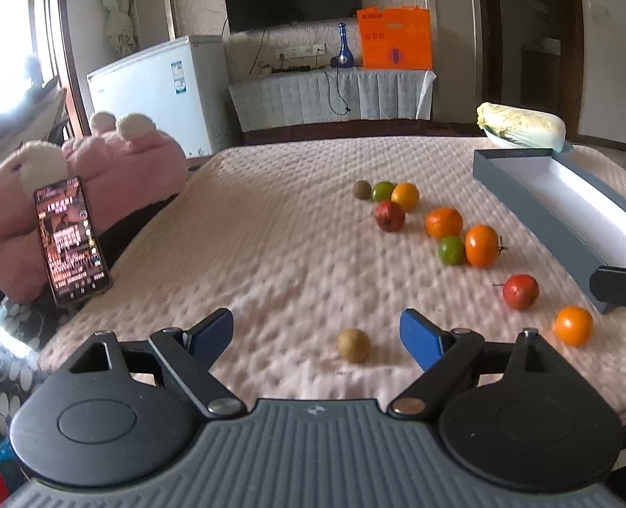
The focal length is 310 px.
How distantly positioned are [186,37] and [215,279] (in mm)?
1660

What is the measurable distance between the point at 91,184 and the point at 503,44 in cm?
381.4

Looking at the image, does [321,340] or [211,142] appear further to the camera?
[211,142]

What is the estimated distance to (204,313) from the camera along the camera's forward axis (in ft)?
0.849

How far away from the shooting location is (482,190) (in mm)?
386

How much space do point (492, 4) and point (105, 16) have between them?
145.57 inches

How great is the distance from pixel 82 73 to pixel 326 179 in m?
2.240

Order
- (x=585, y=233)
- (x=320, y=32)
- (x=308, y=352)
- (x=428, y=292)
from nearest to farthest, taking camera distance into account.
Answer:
(x=308, y=352) < (x=428, y=292) < (x=585, y=233) < (x=320, y=32)

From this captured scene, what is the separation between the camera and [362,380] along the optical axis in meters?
0.193

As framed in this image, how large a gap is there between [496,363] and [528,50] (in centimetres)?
383.1

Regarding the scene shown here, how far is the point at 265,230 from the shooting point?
0.359 meters

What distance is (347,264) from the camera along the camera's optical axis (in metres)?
0.297

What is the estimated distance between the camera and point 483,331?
0.211 meters

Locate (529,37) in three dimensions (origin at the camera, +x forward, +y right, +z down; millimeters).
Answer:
(2184, 2416, -2384)

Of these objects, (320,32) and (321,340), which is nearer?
(321,340)

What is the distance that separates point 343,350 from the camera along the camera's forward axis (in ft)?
0.671

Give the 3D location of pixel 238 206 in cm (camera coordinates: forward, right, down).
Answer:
(41.5, -10.2, -6.4)

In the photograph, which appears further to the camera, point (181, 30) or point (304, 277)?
point (181, 30)

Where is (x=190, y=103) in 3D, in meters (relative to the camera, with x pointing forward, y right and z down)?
(1.532, -0.706, -0.851)

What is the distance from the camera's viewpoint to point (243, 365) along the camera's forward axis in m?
0.212

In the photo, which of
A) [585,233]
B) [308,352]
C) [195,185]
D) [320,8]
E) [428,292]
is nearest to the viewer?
[308,352]

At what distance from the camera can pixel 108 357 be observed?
74 millimetres

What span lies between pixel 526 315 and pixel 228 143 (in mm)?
2011
